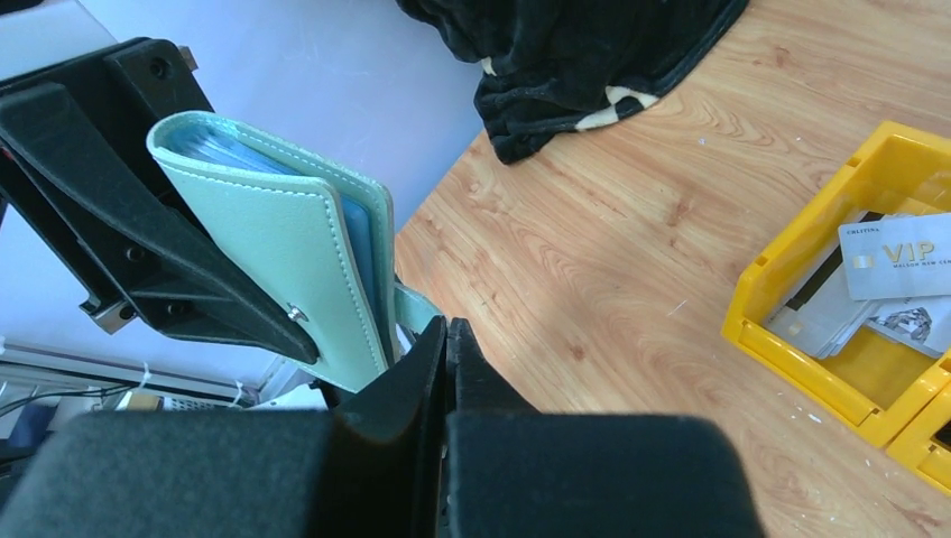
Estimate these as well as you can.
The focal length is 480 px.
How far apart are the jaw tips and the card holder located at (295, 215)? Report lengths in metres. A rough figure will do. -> The card holder located at (295, 215) is 0.06m away.
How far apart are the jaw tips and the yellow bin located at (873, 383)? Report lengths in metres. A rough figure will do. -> The yellow bin located at (873, 383) is 0.35m away.
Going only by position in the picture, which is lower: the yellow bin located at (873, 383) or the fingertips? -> In the picture, the yellow bin located at (873, 383) appears lower than the fingertips.
